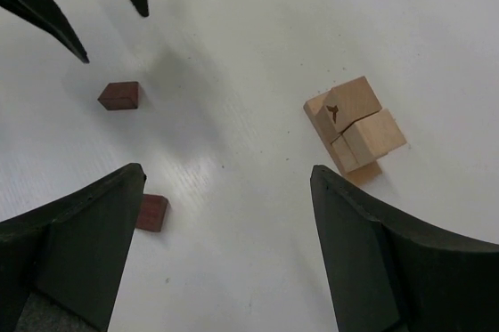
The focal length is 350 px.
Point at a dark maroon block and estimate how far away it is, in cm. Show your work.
Pixel: (119, 96)
Edges: (100, 96), (138, 96)
Apparent size = 138 - 100 = 38 px
True size ≈ 3.4 cm
Depth = focal length × true size / apparent size = 350 × 3.4 / 38 = 31.3 cm
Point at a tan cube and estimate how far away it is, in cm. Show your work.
Pixel: (375, 134)
Edges: (350, 149), (396, 124)
Apparent size = √((396 - 350)² + (149 - 124)²) = 52 px
True size ≈ 3.8 cm
Depth = focal length × true size / apparent size = 350 × 3.8 / 52 = 25.6 cm
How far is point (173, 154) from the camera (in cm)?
32.5
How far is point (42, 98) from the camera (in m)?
0.337
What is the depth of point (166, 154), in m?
0.324
